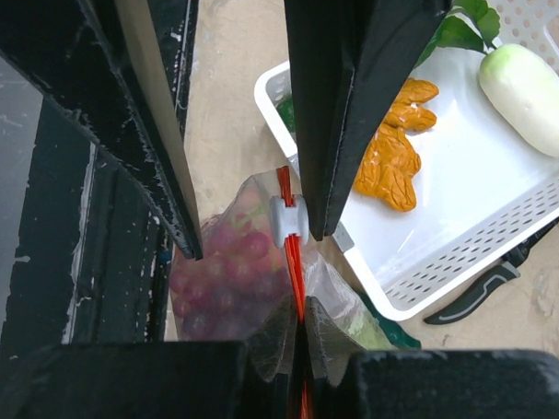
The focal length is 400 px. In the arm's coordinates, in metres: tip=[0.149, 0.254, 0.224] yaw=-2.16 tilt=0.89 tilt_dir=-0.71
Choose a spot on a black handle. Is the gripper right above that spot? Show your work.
Black handle: pixel (502, 273)
Spot straight below the gripper: (277, 286)
Offset right in the image ≈ 0.224 m
Offset up in the image ≈ 0.002 m
Image right, in the arm's axes = (cos(yaw), sin(yaw)) = (cos(-2.16), sin(-2.16)) = (-0.556, -0.831)
Image up, in the arm's axes = (-sin(yaw), cos(yaw)) = (0.831, -0.556)
Move = offset right × image right + offset up × image up = 0.224 × (-0.556, -0.831) + 0.002 × (0.831, -0.556) = (-0.123, -0.187) m
New position = tip + move = (0.149, 0.254) + (-0.123, -0.187) = (0.026, 0.067) m
Length of the move = √((-0.123)² + (-0.187)²) = 0.224 m
Lined up (within 0.02 m)? 0.224 ≥ 0.02, so no
